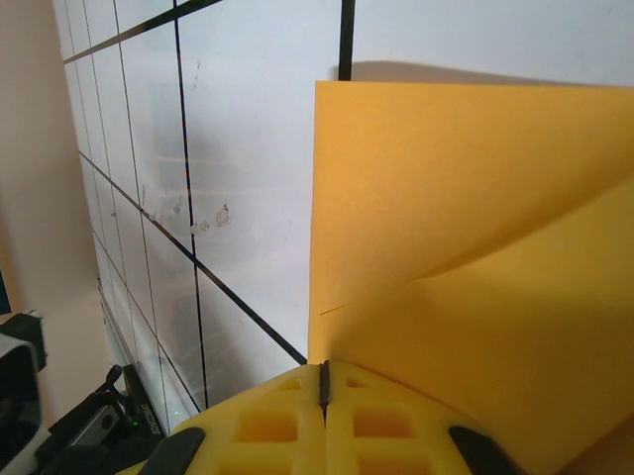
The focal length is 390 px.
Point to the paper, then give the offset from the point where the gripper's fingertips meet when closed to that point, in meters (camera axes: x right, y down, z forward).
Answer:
(475,247), offset (0.022, -0.033, -0.033)

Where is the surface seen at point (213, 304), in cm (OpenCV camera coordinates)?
(-4.5, 2.7, 17.0)

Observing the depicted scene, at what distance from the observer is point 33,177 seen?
1.610 ft

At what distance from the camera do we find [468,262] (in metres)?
0.062

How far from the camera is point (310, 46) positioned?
85mm

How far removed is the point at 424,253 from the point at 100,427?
17.6cm

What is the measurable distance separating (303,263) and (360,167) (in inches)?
1.43

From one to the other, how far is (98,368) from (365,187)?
0.703 metres

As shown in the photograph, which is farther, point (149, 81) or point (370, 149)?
point (149, 81)

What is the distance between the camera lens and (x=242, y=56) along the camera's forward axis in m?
0.110

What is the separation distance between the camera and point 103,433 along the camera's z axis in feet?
0.571

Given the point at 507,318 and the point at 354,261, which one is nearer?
the point at 507,318

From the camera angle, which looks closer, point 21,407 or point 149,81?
point 21,407

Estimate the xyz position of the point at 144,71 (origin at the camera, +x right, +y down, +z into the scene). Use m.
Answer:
(-0.086, -0.084, 0.193)

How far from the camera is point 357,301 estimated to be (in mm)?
84

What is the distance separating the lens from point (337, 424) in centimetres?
6.4

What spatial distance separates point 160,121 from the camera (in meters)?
0.183

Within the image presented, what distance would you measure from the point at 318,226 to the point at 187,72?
9.5cm
